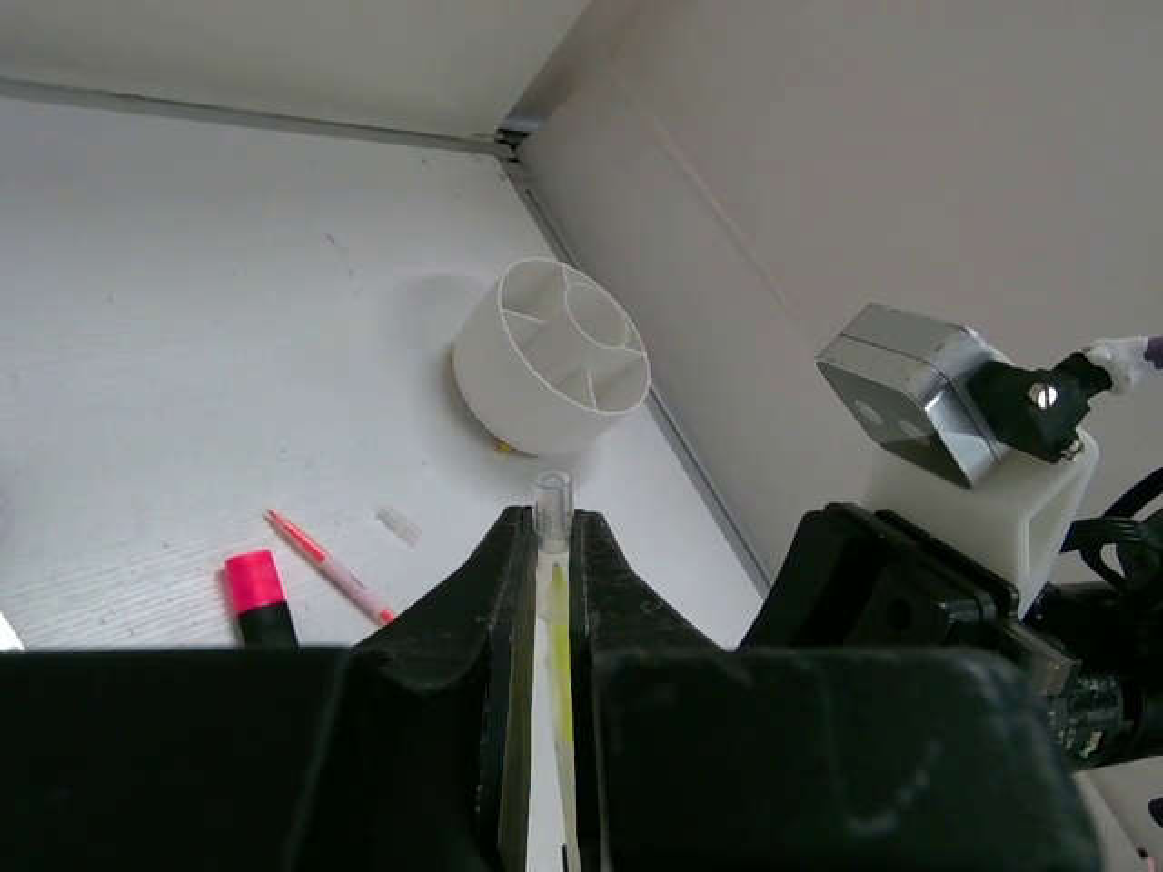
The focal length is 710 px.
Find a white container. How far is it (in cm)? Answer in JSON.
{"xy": [551, 364], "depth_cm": 55.5}
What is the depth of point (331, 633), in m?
0.42
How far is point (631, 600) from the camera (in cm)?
9.4
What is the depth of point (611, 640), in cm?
8.0
